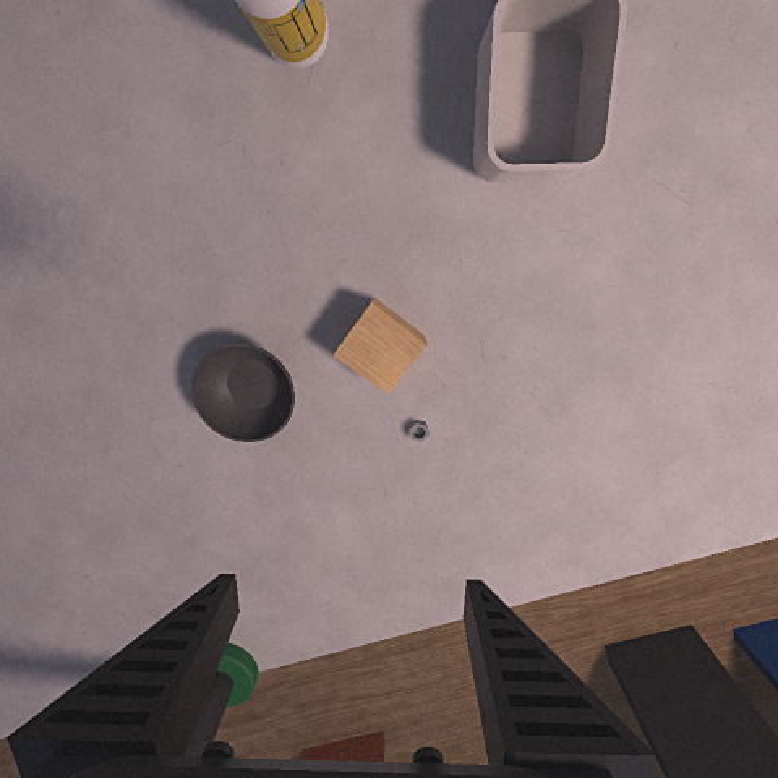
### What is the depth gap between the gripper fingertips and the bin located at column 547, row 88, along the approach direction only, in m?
Roughly 0.341 m ahead of the tips.

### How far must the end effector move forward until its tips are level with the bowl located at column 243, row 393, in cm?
The bowl located at column 243, row 393: 34.0 cm.

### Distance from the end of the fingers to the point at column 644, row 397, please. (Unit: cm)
Looks like 43.4 cm.

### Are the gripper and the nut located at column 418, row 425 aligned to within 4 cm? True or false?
False.

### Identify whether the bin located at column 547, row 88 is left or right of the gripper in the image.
Right, I think.

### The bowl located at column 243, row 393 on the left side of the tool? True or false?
True.

